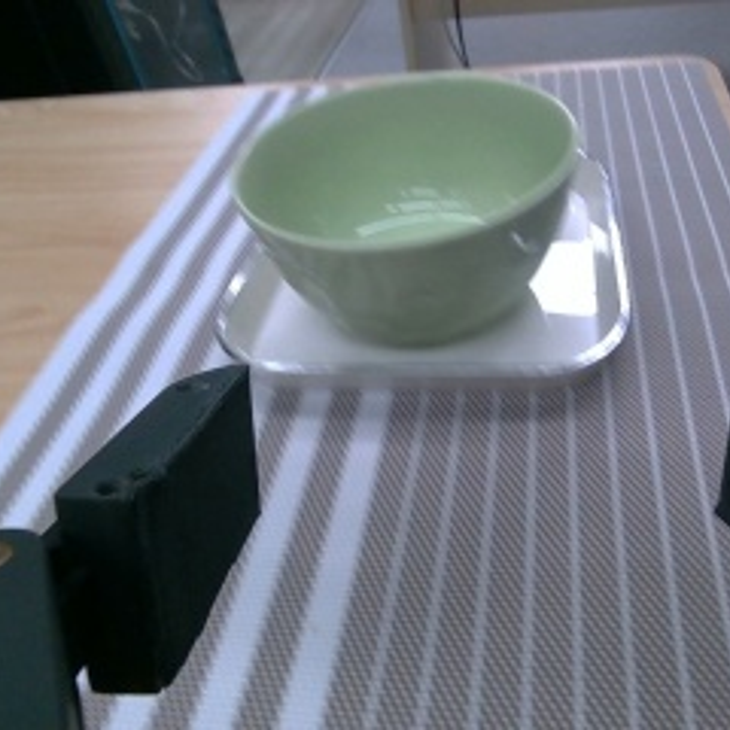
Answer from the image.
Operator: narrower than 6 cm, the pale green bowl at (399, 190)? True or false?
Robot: False.
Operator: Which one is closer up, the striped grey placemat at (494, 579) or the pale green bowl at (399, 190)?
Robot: The striped grey placemat.
